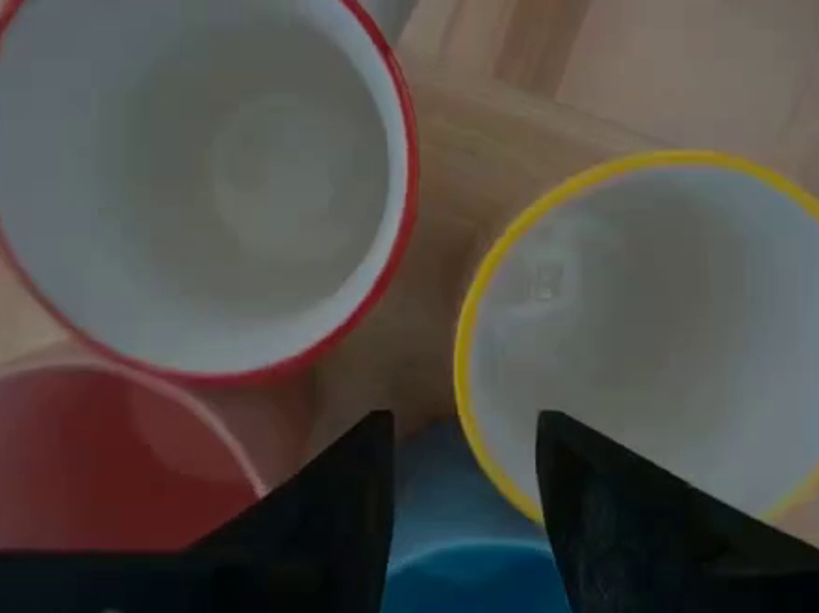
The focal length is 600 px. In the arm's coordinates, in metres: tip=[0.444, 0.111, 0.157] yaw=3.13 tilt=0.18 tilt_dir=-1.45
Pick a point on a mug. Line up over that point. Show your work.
Mug: at (723, 352)
Spot straight below the gripper: (477, 443)
Error right in the image ≈ 0.064 m
Error up in the image ≈ 0.009 m
Image right, in the arm's axes = (cos(yaw), sin(yaw)) = (cos(3.13), sin(3.13)) = (-1.000, 0.012)
Image up, in the arm's axes = (-sin(yaw), cos(yaw)) = (-0.012, -1.000)
Move = error right × image right + error up × image up = 0.064 × (-1.000, 0.012) + 0.009 × (-0.012, -1.000) = (-0.064, -0.008) m
New position = tip + move = (0.444, 0.111) + (-0.064, -0.008) = (0.380, 0.103) m
Distance to move = √((-0.064)² + (-0.008)²) = 0.064 m
Lined up already (within 0.02 m)? 0.064 ≥ 0.02, so no
